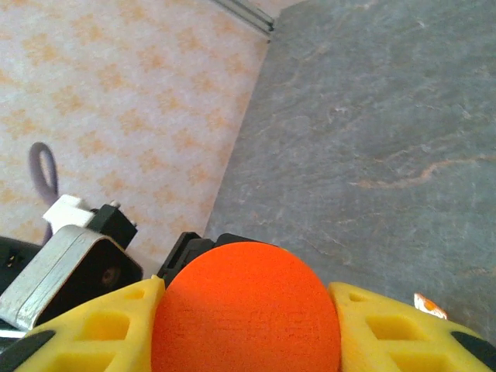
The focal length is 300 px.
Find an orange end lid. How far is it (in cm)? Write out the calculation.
Location: (246, 309)
Edges: (158, 307), (334, 307)
Apparent size = 334 - 158 = 176 px
Actual size ~ 4.3 cm
Depth = focal length * actual size / apparent size = 300 * 4.3 / 176 = 7.3 cm
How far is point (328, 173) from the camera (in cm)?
43.9
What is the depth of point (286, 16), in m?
0.645
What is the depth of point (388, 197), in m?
0.353
